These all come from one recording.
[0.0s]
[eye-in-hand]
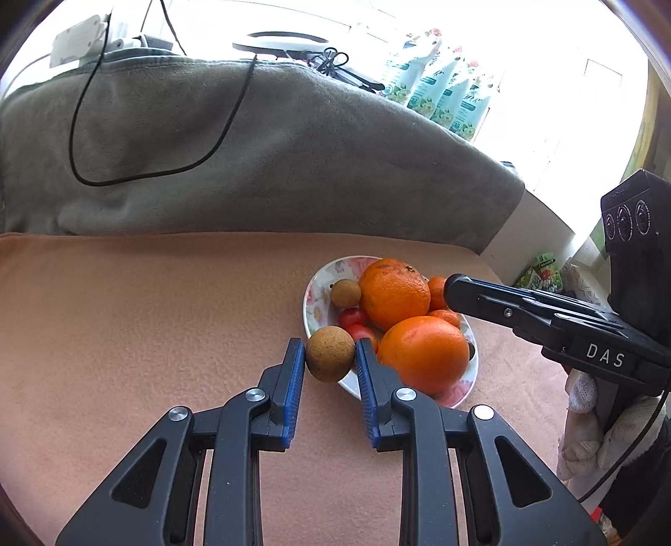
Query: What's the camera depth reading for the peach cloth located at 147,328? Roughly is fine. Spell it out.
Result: seventeen centimetres
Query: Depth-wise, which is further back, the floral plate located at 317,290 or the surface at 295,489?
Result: the floral plate located at 317,290
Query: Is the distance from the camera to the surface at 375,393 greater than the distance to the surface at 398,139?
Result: no
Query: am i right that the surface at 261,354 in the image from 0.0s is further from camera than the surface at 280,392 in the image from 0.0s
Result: yes
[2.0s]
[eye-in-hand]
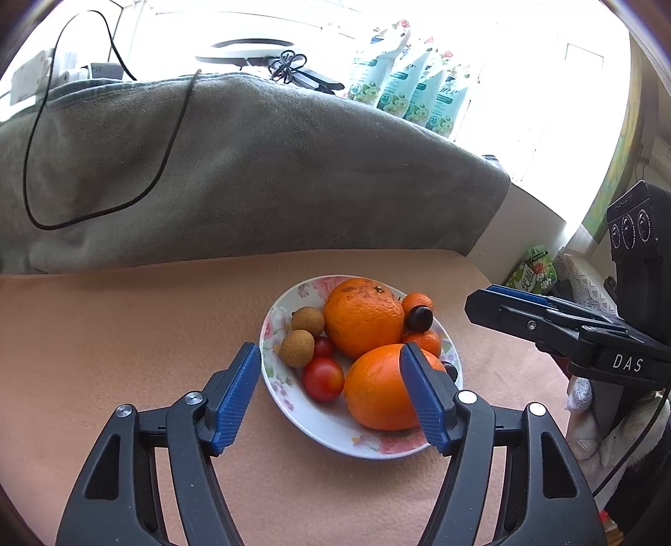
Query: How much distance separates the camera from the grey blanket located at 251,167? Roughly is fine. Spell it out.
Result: twenty centimetres
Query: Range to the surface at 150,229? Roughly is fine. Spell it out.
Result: nineteen centimetres
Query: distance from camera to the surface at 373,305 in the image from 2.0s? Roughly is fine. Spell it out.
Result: twenty centimetres
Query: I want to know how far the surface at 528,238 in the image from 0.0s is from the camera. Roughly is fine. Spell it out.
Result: fifty-four centimetres
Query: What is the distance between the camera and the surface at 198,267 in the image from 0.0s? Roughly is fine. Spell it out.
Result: twenty-three centimetres
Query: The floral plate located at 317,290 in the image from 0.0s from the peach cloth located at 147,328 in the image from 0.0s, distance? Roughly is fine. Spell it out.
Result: fifteen centimetres
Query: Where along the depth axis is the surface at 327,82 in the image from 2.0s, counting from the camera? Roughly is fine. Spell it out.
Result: twenty-two centimetres
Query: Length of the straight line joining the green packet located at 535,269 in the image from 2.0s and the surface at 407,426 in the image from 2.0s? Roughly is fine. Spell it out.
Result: seventy-three centimetres
